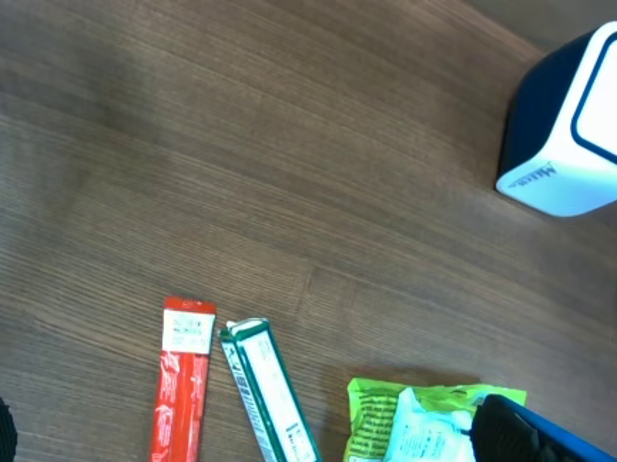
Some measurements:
Prompt: Is the gripper to the left of the green snack bag located at (374, 394) in the image?
Response: Yep.

Prompt: How much more must the gripper move forward for its fingers to be level with the green snack bag located at (374, 394)? (Unit: cm) Number only.
Response: 16.6

